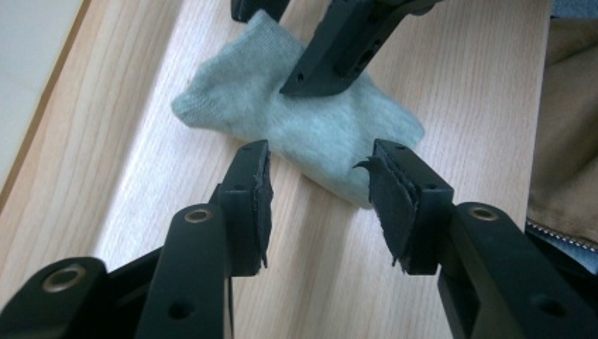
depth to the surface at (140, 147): 13 cm
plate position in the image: Plate not found
